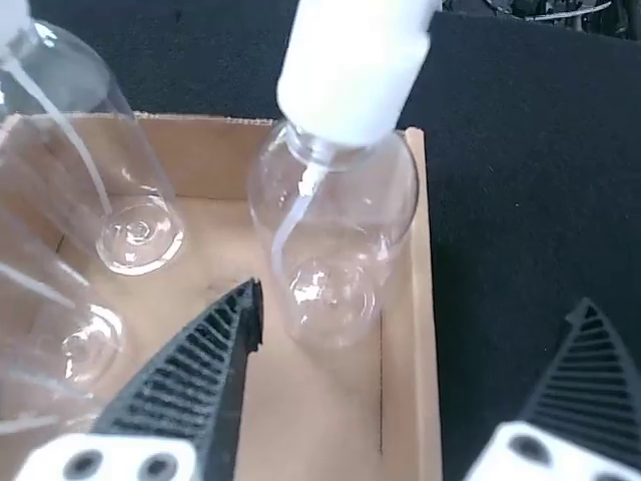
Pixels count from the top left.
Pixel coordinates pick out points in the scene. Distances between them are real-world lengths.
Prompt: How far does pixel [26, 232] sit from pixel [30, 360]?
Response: Somewhere around 4.8 cm.

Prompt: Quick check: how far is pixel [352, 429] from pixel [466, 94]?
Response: Somewhere around 17.3 cm.

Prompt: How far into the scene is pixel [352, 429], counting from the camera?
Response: I'd estimate 16.1 cm.

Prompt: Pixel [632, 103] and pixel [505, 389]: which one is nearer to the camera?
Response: Looks like pixel [505, 389].

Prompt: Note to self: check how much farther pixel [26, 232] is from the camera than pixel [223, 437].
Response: Around 8.7 cm deeper.

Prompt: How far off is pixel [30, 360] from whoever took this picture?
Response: Somewhere near 17.0 cm.

